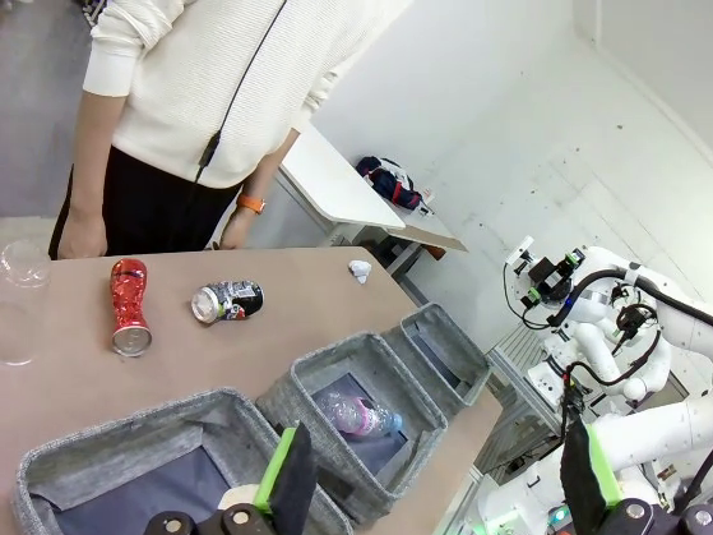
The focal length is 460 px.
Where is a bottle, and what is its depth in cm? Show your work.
Location: (355, 415)
Edge pixels: (355, 435), (363, 399)
Size in pixels = √((363 − 355)² + (435 − 399)²) = 37 px
Physical size ≈ 5.5 cm
Distance from the camera = focal length × physical size ÷ size in pixels = 460 × 5.5 ÷ 37 = 68.4 cm
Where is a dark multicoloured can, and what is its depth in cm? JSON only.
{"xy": [231, 299], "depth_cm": 65.3}
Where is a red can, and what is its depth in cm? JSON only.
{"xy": [129, 275], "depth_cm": 50.9}
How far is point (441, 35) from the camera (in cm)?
233.3
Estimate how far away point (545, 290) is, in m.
0.891
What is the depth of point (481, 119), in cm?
369.7
